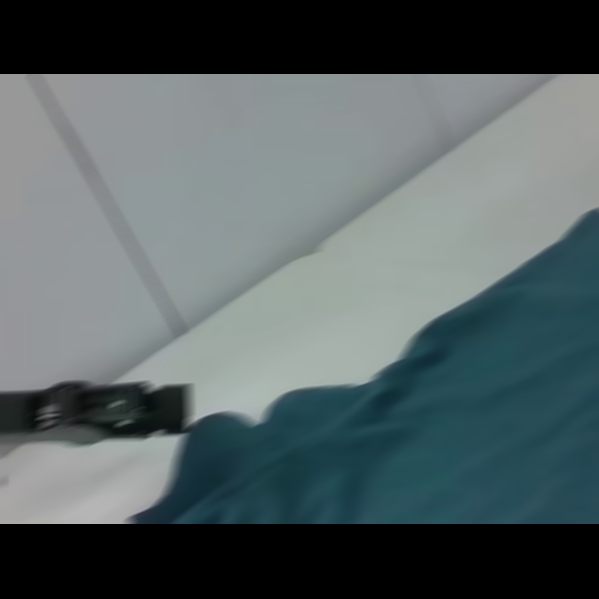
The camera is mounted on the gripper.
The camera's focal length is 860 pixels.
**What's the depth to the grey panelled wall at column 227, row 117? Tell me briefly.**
87.4 cm or so.

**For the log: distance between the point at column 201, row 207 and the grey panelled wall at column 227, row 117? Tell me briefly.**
Estimated: 9.5 cm.

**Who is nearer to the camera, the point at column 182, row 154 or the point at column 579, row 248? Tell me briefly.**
That would be the point at column 579, row 248.

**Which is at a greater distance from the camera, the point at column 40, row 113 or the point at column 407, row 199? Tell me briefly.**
It's the point at column 407, row 199.

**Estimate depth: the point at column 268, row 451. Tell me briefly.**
That's 55.2 cm.

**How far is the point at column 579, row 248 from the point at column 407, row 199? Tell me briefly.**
Around 31.5 cm.

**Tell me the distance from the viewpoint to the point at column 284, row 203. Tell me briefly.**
That's 92.1 cm.

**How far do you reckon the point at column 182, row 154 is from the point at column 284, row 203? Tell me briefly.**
My estimate is 12.5 cm.

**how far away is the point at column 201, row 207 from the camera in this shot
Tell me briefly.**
87.8 cm or so.

